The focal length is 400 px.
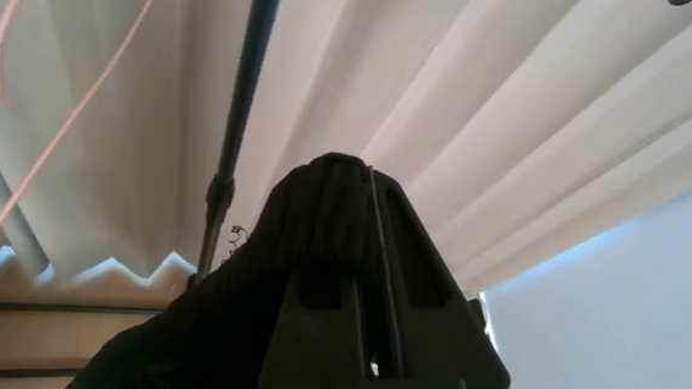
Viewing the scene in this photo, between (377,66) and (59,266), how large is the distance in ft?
3.306

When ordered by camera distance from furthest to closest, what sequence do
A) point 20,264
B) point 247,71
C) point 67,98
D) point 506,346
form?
point 506,346 → point 20,264 → point 67,98 → point 247,71

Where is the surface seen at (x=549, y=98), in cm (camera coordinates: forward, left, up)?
(61.7, -31.2, 14.7)

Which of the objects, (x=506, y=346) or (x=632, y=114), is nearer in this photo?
(x=632, y=114)

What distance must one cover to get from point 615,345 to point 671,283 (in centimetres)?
22.1

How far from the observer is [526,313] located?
4.318 ft

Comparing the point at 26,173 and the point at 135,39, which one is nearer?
the point at 135,39

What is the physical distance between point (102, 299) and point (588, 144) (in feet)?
4.165

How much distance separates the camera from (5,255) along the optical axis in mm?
1054

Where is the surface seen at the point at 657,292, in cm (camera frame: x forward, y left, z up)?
(95.7, -74.5, -23.6)

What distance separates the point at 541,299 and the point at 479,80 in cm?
94.8

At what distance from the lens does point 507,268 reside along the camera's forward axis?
1273mm

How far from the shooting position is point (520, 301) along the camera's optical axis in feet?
4.430

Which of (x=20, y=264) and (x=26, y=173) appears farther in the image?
(x=20, y=264)

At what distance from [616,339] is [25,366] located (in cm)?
153.0

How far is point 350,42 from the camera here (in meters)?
0.562

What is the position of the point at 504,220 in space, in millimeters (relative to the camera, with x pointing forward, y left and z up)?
(1003, -397, -68)

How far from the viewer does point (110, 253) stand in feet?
3.690

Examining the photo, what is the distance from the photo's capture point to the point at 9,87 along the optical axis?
55.8 cm

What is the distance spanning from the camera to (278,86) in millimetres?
611

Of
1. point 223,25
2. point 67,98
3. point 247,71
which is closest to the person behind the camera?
point 247,71

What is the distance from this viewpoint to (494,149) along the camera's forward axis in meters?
0.735

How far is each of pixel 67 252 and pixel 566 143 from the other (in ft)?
3.890
